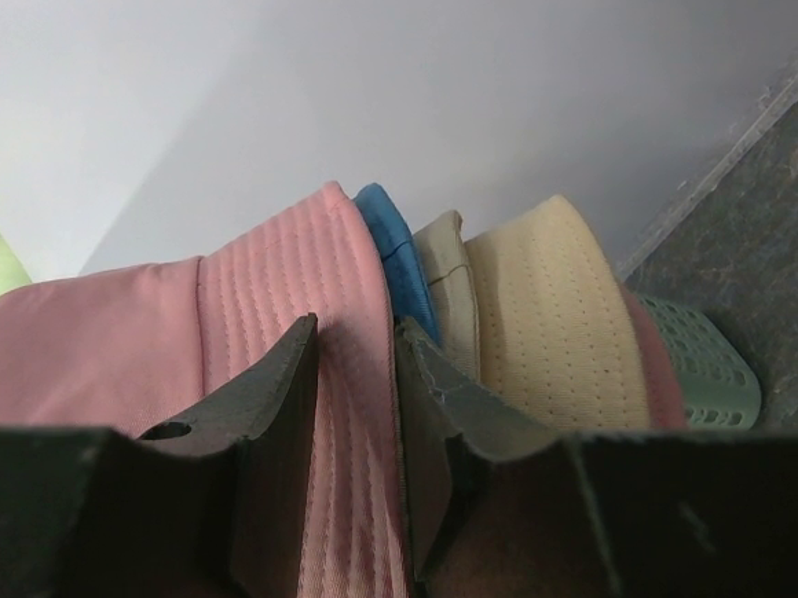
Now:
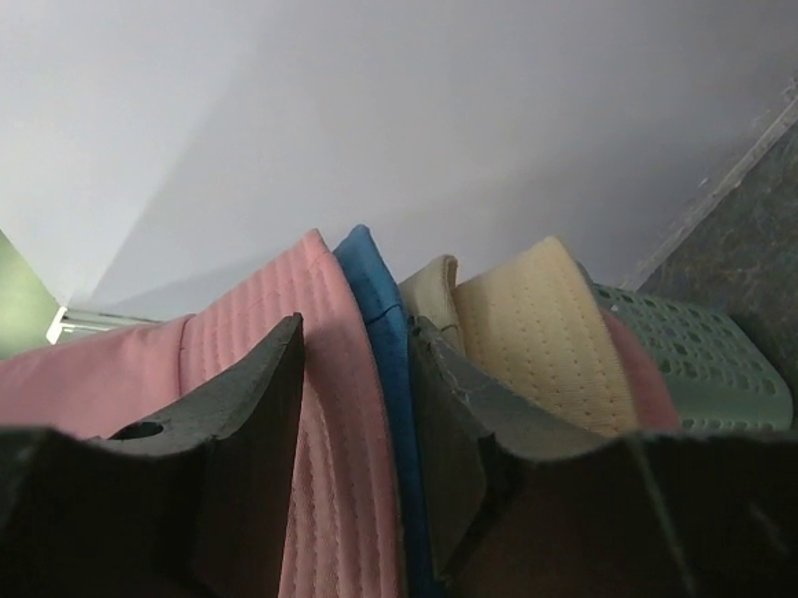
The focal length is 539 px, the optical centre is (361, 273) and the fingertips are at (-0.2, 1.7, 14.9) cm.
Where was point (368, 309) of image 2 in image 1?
[382, 247]
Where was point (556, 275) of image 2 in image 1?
[567, 233]
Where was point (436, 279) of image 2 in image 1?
[447, 228]
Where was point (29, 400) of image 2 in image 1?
[43, 330]
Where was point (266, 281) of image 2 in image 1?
[283, 224]
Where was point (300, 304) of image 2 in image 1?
[319, 246]
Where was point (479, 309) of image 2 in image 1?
[489, 264]
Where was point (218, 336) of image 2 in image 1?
[235, 273]
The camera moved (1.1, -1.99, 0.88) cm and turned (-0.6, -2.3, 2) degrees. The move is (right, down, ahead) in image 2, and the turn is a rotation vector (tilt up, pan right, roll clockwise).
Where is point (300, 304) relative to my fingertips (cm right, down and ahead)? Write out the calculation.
Same point in image 1: (319, 246)
Lens distortion: small
With the camera's turn undone = (319, 246) rotated by (0.6, 2.3, -2) degrees = (340, 242)
Parallax in y = 242 - 304 = -62 px
Pixels from centre = 242 - 273 = -31 px
Depth = (focal length × move down - pixels from centre × move ahead) / parallax = (539 × (-1.99) - (-31) × 0.88) / (-62) = (-1072.61 - (-27.28)) / (-62) = -1045.33 / (-62) = 16.9 cm
Right of the camera = (x - centre x) × depth / focal length = (300 - 361) × 16.9 / 539 = -1.9 cm
Down from the camera = (y - centre y) × depth / focal length = (304 - 273) × 16.9 / 539 = 1.0 cm
From the fingertips = (right, down, depth) - fingertips = (-1.9, 1.0, 16.9) - (-0.2, 1.7, 14.9) = (-1.7, -0.7, 2.0) cm
Between the fingers? no
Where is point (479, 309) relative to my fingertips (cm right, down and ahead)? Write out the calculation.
Same point in image 1: (489, 264)
Lens distortion: small
With the camera's turn undone = (489, 264) rotated by (0.6, 2.3, -2) degrees = (512, 253)
Parallax in y = 253 - 309 = -56 px
Pixels from centre = 253 - 273 = -20 px
Depth = (focal length × move down - pixels from centre × move ahead) / parallax = (539 × (-1.99) - (-20) × 0.88) / (-56) = (-1072.61 - (-17.6)) / (-56) = -1055.01 / (-56) = 18.8 cm
Right of the camera = (x - centre x) × depth / focal length = (479 - 361) × 18.8 / 539 = 4.1 cm
Down from the camera = (y - centre y) × depth / focal length = (309 - 273) × 18.8 / 539 = 1.3 cm
From the fingertips = (right, down, depth) - fingertips = (4.1, 1.3, 18.8) - (-0.2, 1.7, 14.9) = (4.3, -0.4, 3.9) cm
Between the fingers? no
